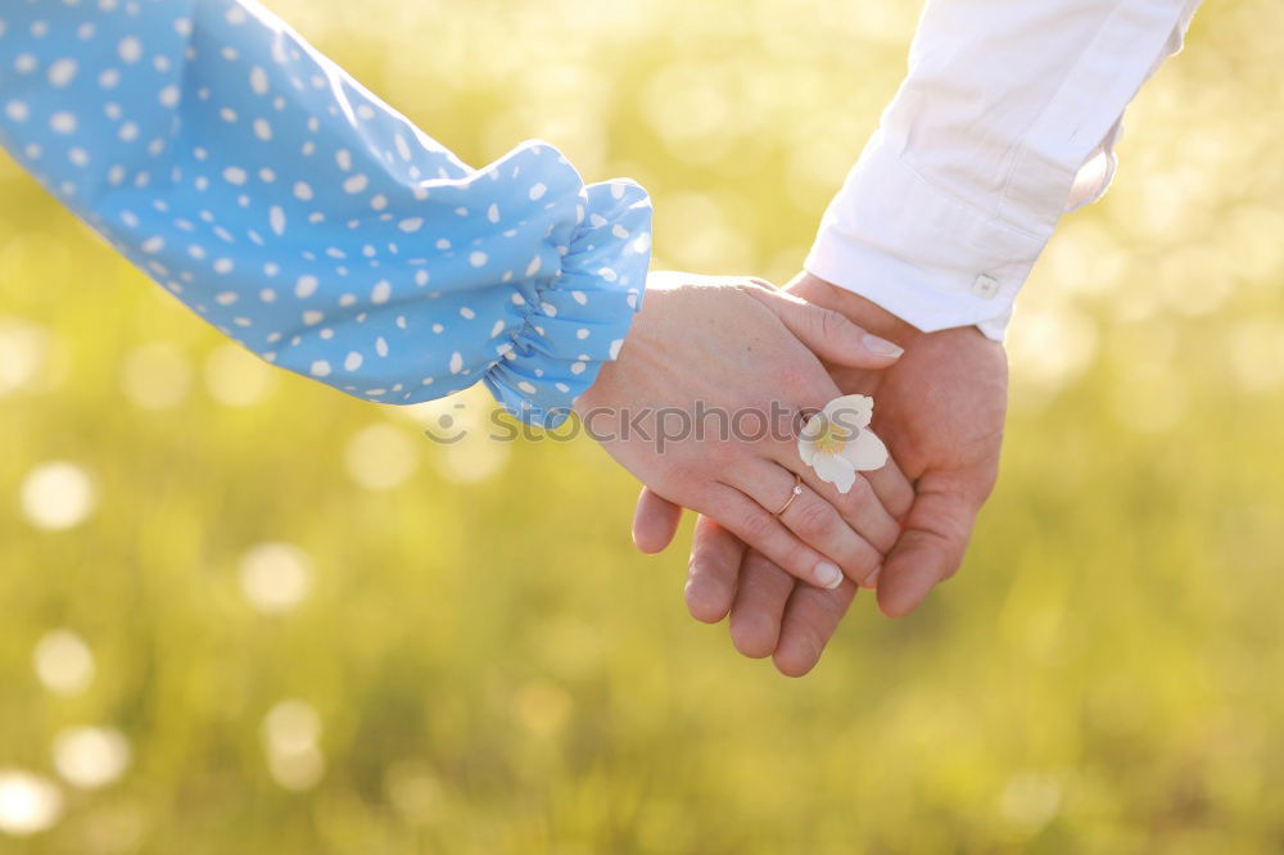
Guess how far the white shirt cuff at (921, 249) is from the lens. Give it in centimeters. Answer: 90.3cm.
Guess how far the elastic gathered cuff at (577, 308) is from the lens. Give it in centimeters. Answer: 83.7cm.
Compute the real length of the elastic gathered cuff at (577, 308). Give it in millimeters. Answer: 118mm.
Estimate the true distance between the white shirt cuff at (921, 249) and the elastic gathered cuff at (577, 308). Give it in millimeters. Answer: 180mm.
